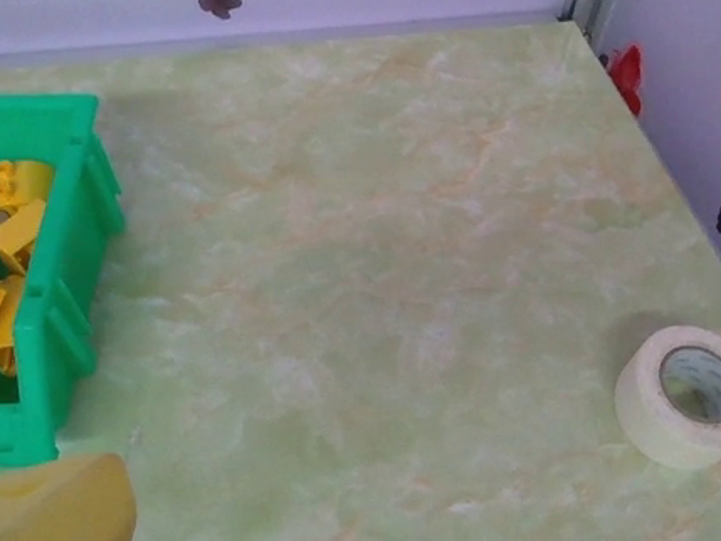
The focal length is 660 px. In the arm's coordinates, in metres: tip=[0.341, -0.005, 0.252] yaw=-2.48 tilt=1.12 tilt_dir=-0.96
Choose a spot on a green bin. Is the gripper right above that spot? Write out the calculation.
Green bin: at (49, 303)
Spot straight below the gripper: below the image
Offset right in the image ~ -0.157 m
Offset up in the image ~ 0.120 m
Image right, in the arm's axes = (cos(yaw), sin(yaw)) = (cos(-2.48), sin(-2.48)) = (-0.789, -0.614)
Image up, in the arm's axes = (-sin(yaw), cos(yaw)) = (0.614, -0.789)
Move = offset right * image right + offset up * image up = -0.157 * (-0.789, -0.614) + 0.120 * (0.614, -0.789) = (0.198, 0.002) m
New position = tip + move = (0.341, -0.005) + (0.198, 0.002) = (0.539, -0.003) m
Length of the move = sqrt(0.198**2 + 0.002**2) = 0.198 m
Lined up (within 0.02 m)? 0.198 >= 0.02, so no
